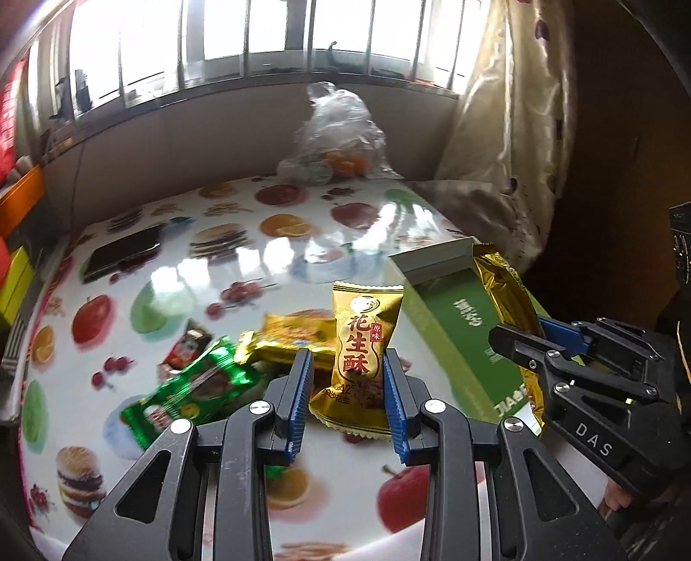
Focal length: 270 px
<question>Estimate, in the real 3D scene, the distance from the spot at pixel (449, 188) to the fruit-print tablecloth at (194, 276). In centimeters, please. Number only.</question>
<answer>62.4</answer>
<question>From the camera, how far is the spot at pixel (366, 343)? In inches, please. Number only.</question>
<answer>4.6</answer>
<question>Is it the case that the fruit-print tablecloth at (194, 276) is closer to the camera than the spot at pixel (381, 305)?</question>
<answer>No.</answer>
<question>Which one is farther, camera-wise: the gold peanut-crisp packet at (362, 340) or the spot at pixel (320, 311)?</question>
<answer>spot at pixel (320, 311)</answer>
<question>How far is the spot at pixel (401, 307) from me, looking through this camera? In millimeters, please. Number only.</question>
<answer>288</answer>
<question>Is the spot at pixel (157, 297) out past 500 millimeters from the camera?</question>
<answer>No.</answer>
